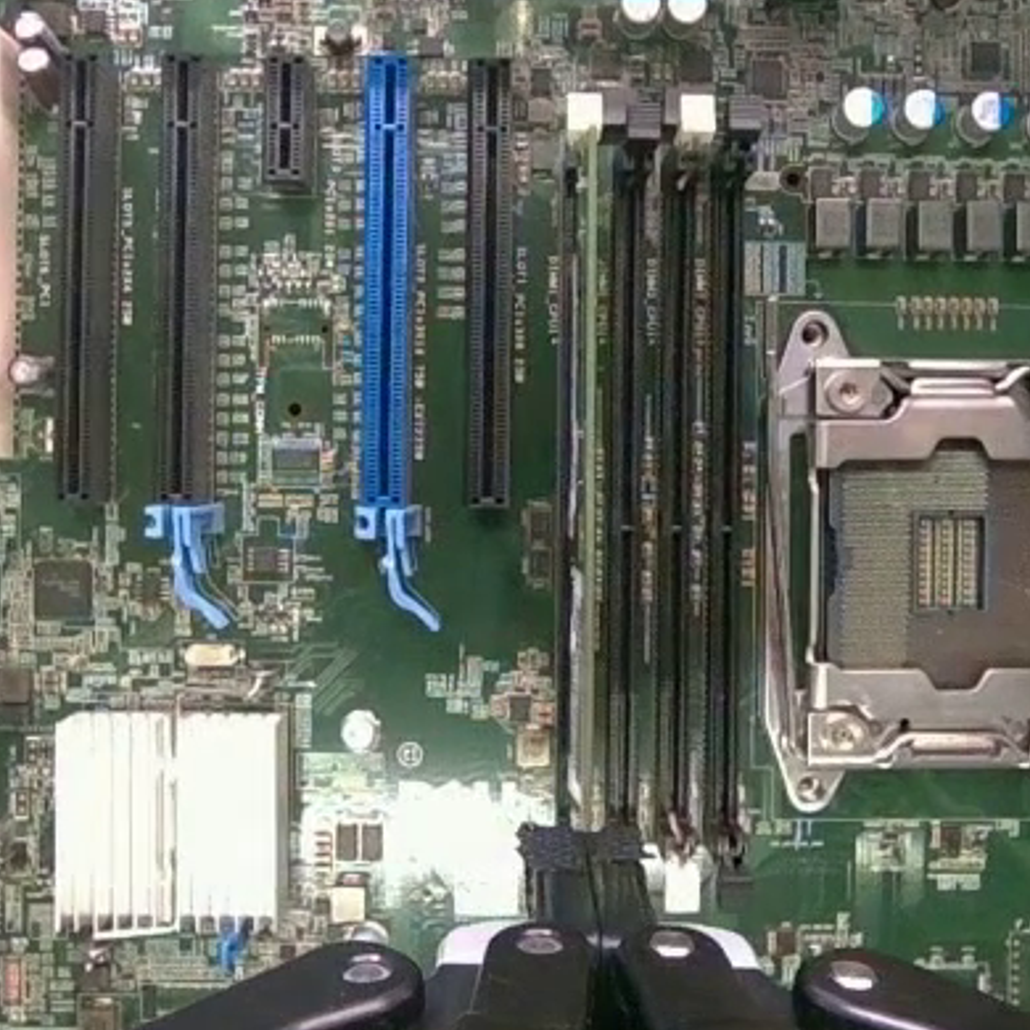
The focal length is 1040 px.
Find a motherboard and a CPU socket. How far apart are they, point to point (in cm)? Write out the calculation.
Motherboard: at (629, 336), depth: about 21.6 cm
CPU socket: at (952, 619), depth: about 21.6 cm
Gap in the image plane: about 8.9 cm
Depth gap = 21.6 - 21.6 = 0.0 cm
Straight-line distance = sqrt(gap in the image plane^2 + depth gap^2) = sqrt(8.9^2 + 0.0^2) = 8.9 cm
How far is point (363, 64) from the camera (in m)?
0.22
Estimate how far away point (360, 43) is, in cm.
21.7
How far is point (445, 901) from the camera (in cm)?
21.6
